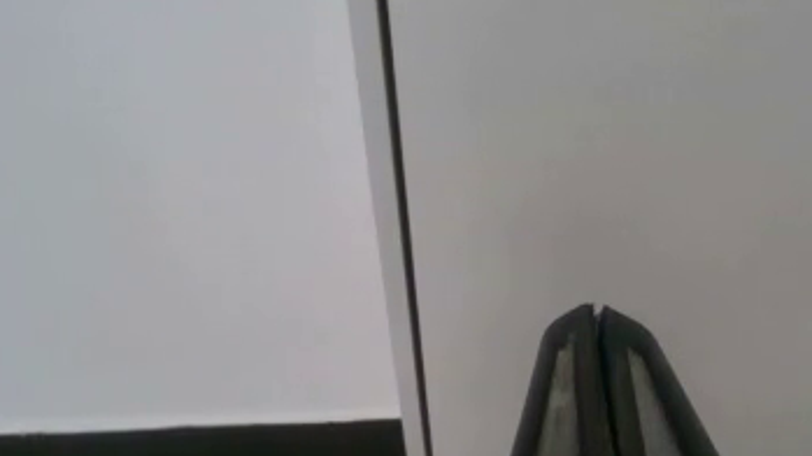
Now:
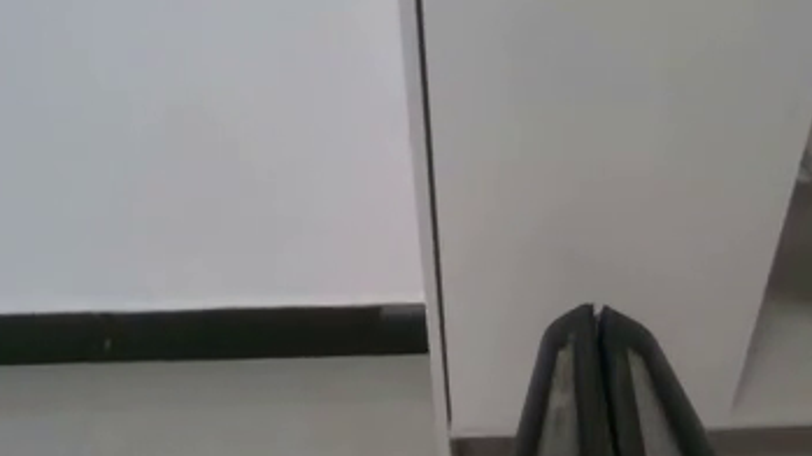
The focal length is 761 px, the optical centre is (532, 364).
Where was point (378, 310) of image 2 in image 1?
[359, 428]
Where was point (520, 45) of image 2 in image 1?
[533, 218]
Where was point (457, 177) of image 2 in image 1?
[442, 383]
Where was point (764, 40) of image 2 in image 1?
out of view
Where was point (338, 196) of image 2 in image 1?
[308, 306]
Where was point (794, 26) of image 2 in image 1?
out of view
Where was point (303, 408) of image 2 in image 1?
out of view
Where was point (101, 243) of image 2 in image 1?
[24, 359]
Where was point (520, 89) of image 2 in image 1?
[533, 274]
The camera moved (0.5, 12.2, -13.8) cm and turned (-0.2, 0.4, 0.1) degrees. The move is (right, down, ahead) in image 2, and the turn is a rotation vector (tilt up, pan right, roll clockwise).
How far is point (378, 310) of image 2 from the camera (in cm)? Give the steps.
Match in image 1: (359, 428)
Lens distortion: small
With the camera's turn undone = (359, 428) rotated by (0.2, -0.4, -0.1) degrees = (354, 426)
Disparity in y = 426 − 310 = 116 px
Pixels from centre = 426 − 364 = 62 px
Depth = (focal length × move down − pixels from centre × move ahead) ÷ disparity = (761 × 12.2 − 62 × (-13.8)) ÷ 116 = (9284.2 − (-855.6)) ÷ 116 = 10139.8 ÷ 116 = 87.4 cm
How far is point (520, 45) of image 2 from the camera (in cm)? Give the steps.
Match in image 1: (533, 218)
Lens distortion: small
With the camera's turn undone = (533, 218) rotated by (0.2, -0.4, -0.1) degrees = (527, 215)
Disparity in y = 215 − 45 = 170 px
Pixels from centre = 215 − 364 = -149 px
Depth = (focal length × move down − pixels from centre × move ahead) ÷ disparity = (761 × 12.2 − (-149) × (-13.8)) ÷ 170 = (9284.2 − 2056.2) ÷ 170 = 7228 ÷ 170 = 42.5 cm
